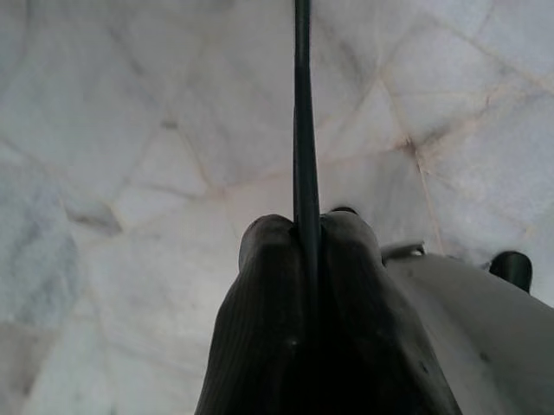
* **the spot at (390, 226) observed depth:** 636 mm
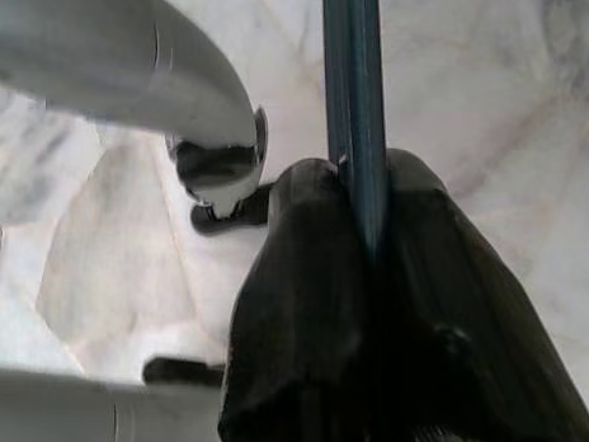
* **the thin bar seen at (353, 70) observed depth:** 73 mm
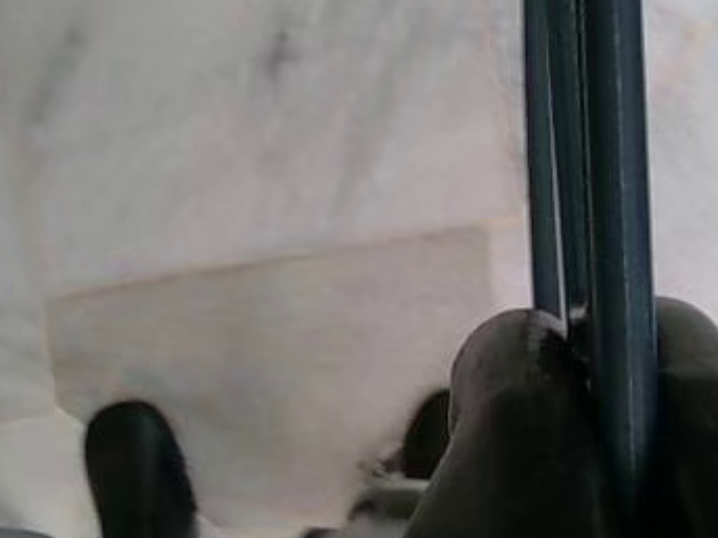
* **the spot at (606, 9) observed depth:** 71 mm
